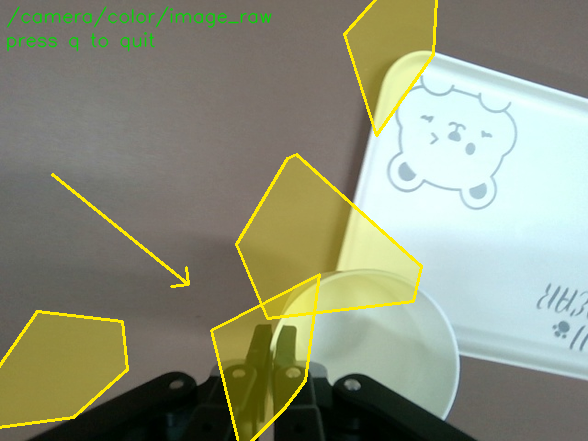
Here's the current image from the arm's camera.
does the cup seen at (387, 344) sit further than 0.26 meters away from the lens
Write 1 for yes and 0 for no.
0
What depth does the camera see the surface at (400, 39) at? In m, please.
0.273
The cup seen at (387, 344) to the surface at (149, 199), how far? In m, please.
0.193
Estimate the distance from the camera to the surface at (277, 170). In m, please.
0.271
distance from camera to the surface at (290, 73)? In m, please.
0.267
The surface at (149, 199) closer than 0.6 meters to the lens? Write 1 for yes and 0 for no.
1
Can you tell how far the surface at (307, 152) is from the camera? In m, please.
0.272
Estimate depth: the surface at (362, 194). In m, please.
0.275
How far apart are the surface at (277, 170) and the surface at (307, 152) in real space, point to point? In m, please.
0.027
